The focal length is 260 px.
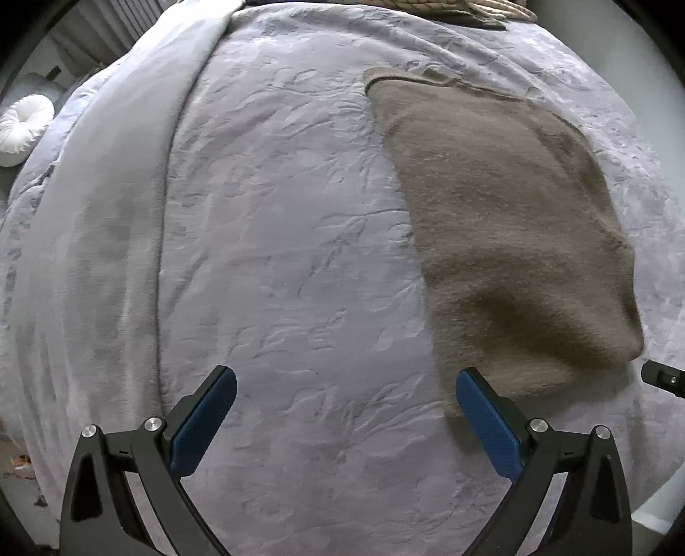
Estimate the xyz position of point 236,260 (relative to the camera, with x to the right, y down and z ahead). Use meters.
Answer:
(-0.095, -0.026, 0.223)

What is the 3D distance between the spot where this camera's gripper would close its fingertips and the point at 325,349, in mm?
74

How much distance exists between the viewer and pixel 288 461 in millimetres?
183

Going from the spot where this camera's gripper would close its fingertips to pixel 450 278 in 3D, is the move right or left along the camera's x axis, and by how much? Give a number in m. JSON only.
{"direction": "right", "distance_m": 0.079}

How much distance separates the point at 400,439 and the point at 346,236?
0.569 ft

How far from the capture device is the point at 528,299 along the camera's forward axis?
0.15m

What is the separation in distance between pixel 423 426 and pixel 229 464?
0.574 feet

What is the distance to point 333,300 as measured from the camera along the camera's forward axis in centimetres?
21.0

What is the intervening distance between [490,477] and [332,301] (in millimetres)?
214

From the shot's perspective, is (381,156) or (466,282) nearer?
(466,282)

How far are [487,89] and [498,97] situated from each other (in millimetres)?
19

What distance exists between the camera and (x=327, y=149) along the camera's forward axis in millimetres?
242

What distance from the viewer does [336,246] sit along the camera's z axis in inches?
8.61

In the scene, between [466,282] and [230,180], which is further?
[230,180]

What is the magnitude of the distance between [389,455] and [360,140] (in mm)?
294

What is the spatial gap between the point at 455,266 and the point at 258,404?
18.9 centimetres

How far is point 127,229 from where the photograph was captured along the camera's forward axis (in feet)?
0.78

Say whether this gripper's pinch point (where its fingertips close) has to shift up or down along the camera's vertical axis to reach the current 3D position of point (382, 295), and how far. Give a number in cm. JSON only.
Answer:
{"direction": "up", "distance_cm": 3.0}

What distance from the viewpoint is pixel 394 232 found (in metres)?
0.22

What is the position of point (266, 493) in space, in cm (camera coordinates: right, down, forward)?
(-6.7, 18.4, 17.7)

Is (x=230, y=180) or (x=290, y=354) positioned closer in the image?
(x=290, y=354)

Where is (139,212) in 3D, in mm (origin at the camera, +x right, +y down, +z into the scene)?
(-246, -93, 240)

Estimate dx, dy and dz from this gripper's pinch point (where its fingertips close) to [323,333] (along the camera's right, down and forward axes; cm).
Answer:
(-1.4, 0.0, 7.5)

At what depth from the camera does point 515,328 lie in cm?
15.8

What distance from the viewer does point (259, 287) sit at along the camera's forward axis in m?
0.22
